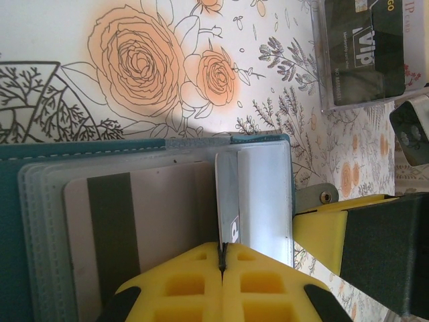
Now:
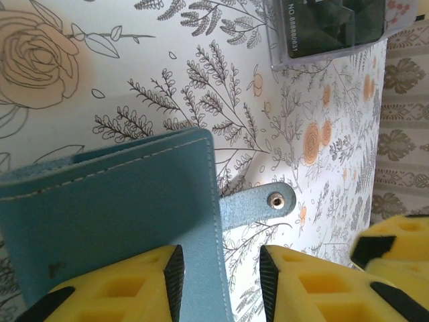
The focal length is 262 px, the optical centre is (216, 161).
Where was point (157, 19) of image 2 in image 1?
[267, 67]
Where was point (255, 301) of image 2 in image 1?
hidden
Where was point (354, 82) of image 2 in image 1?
[373, 138]
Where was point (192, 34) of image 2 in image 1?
[282, 79]
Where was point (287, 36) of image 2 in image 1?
[333, 90]
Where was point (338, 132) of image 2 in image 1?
[364, 177]
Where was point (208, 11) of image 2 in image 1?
[289, 67]
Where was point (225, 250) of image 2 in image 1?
[292, 249]
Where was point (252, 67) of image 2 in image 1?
[310, 108]
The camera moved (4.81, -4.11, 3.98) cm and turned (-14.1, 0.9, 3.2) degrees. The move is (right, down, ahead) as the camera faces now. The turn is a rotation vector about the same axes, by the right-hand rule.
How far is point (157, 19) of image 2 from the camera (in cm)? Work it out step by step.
Match in image 1: (267, 67)
Lens distortion: small
Corrected for the turn = (267, 67) rotated by (14.1, -0.9, -3.2) degrees = (261, -17)
Shift in x = 261 - 157 = 104 px
Pixels from centre = 261 - 216 = 45 px
Depth = (focal length * move right - pixels from centre * move ahead) / shift = (262 * 4.81 - 45 * 3.98) / 104 = (1260.22 - 179.1) / 104 = 1081.12 / 104 = 10.4 cm
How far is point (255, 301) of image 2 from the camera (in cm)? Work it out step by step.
Match in image 1: hidden, so can't triangulate
Depth: about 19.4 cm
